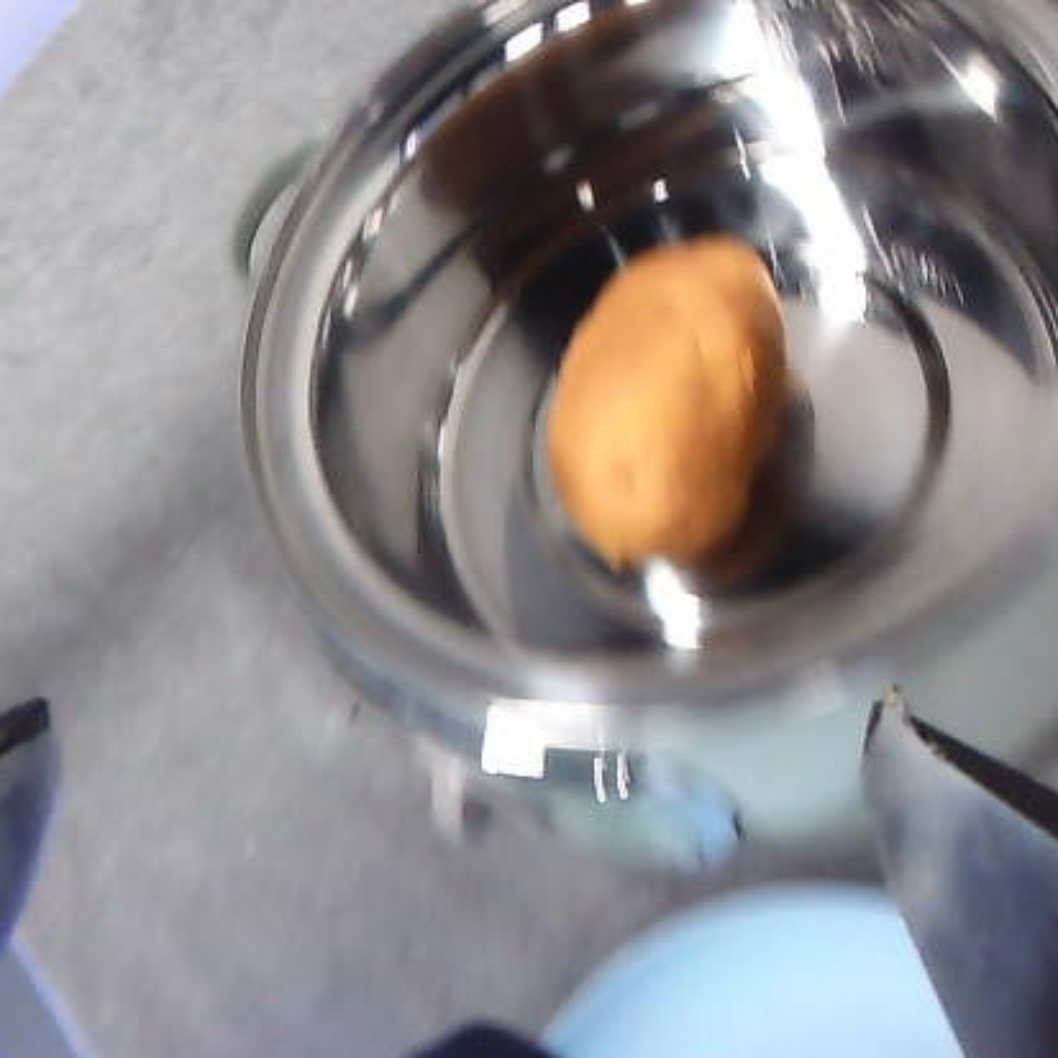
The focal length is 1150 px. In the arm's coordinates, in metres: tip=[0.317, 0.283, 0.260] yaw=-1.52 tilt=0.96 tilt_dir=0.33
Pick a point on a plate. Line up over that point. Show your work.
Plate: at (780, 1025)
Spot straight below the gripper: (769, 1006)
Error right in the picture ≈ 0.002 m
Error up in the picture ≈ -0.004 m
Picture right, in the arm's axes = (cos(yaw), sin(yaw)) = (cos(-1.52), sin(-1.52)) = (0.051, -0.999)
Picture up, in the arm's axes = (-sin(yaw), cos(yaw)) = (0.999, 0.051)
Move = error right × picture right + error up × picture up = 0.002 × (0.051, -0.999) + (-0.004) × (0.999, 0.051) = (-0.004, -0.002) m
Goal = tip + move = (0.317, 0.283) + (-0.004, -0.002) = (0.313, 0.281) m
Length of the move = √((-0.004)² + (-0.002)²) = 0.004 m
Already lined up (within 0.02 m)? 0.004 < 0.02, so yes
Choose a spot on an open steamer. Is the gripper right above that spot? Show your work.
Open steamer: at (398, 641)
Spot straight below the gripper: (769, 1006)
Error right in the picture ≈ -0.060 m
Error up in the picture ≈ 0.067 m
Picture right, in the arm's axes = (cos(yaw), sin(yaw)) = (cos(-1.52), sin(-1.52)) = (0.051, -0.999)
Picture up, in the arm's axes = (-sin(yaw), cos(yaw)) = (0.999, 0.051)
Move = error right × picture right + error up × picture up = -0.060 × (0.051, -0.999) + 0.067 × (0.999, 0.051) = (0.064, 0.063) m
Goal = tip + move = (0.317, 0.283) + (0.064, 0.063) = (0.381, 0.346) m
Length of the move = √(0.064² + 0.063²) = 0.090 m
Lined up (within 0.02 m)? 0.090 ≥ 0.02, so no
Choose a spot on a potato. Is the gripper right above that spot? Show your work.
Potato: at (664, 400)
Spot straight below the gripper: (769, 1006)
Error right in the picture ≈ 0.006 m (measured parallel to the ground, though from here the point appears left of the landing spot)
Error up in the picture ≈ 0.134 m
Picture right, in the arm's axes = (cos(yaw), sin(yaw)) = (cos(-1.52), sin(-1.52)) = (0.051, -0.999)
Picture up, in the arm's axes = (-sin(yaw), cos(yaw)) = (0.999, 0.051)
Move = error right × picture right + error up × picture up = 0.006 × (0.051, -0.999) + 0.134 × (0.999, 0.051) = (0.134, 0.001) m
Goal = tip + move = (0.317, 0.283) + (0.134, 0.001) = (0.451, 0.284) m
Length of the move = √(0.134² + 0.001²) = 0.134 m
Lined up (within 0.02 m)? 0.134 ≥ 0.02, so no
